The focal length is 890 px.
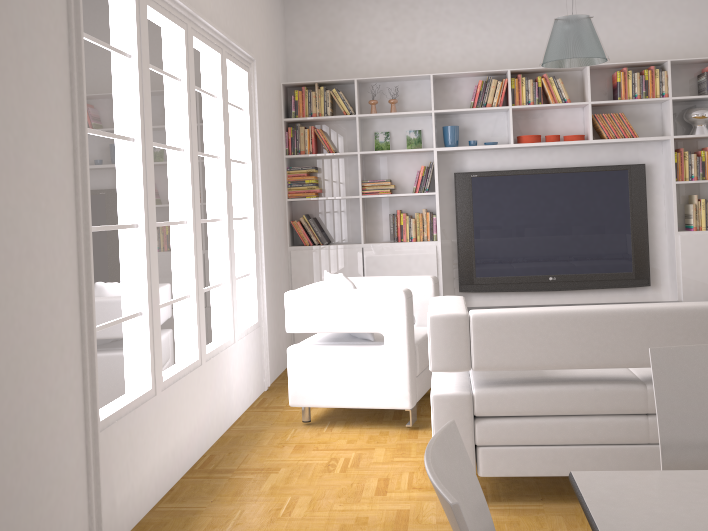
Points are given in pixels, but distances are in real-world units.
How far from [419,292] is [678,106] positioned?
10.7ft

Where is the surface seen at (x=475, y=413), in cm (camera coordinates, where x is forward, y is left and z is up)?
(399, -54, -65)

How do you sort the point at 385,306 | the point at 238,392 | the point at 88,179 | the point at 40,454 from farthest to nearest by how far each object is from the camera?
the point at 238,392 → the point at 385,306 → the point at 88,179 → the point at 40,454

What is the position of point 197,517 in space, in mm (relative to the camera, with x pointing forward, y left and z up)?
(3998, 693, -1111)

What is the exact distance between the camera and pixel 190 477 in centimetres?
460

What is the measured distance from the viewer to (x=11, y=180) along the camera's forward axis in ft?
9.36

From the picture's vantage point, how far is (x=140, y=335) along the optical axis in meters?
4.18

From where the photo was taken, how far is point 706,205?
24.8 feet

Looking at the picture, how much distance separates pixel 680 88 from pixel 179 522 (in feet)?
19.3

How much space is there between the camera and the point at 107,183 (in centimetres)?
381

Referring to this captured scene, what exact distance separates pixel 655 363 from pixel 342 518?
1919 millimetres

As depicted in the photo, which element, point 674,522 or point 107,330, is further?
point 107,330

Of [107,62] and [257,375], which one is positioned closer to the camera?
[107,62]

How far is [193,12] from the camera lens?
4.91 m

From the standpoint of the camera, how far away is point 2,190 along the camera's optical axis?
2793 mm

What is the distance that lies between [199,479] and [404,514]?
118 cm

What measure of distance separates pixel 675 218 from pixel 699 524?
6.27 m

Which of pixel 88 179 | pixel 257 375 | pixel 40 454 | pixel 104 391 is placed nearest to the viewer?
pixel 40 454

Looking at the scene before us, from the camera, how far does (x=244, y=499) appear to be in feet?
13.8

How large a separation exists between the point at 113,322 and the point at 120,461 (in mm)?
581

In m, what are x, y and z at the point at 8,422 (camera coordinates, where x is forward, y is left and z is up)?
(2.82, 1.09, -0.49)

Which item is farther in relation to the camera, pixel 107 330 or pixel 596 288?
pixel 596 288

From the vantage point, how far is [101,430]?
141 inches
